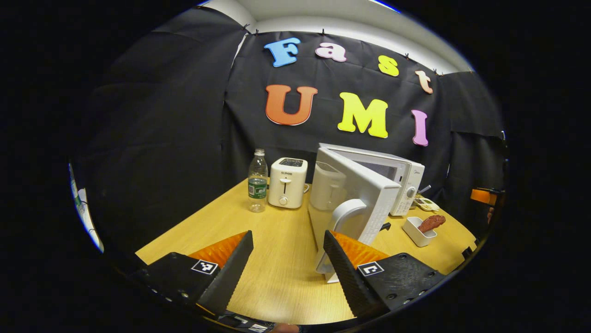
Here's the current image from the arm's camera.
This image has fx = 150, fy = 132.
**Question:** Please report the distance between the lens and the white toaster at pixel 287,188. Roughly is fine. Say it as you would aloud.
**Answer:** Forty-six centimetres

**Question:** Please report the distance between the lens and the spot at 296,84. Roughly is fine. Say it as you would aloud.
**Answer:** Seventy-five centimetres

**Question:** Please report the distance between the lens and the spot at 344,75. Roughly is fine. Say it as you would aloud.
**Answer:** Seventy-three centimetres

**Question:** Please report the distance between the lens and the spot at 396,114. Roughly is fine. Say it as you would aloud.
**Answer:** Seventy-four centimetres

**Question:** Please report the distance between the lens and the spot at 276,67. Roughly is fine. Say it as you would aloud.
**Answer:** Seventy-two centimetres

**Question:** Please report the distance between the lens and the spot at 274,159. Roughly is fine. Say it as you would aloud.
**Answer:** Eighty-four centimetres

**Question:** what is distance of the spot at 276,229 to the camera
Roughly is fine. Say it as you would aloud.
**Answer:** Thirty-seven centimetres

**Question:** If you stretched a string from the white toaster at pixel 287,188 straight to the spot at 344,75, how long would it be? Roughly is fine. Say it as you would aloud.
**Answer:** Eighty-seven centimetres

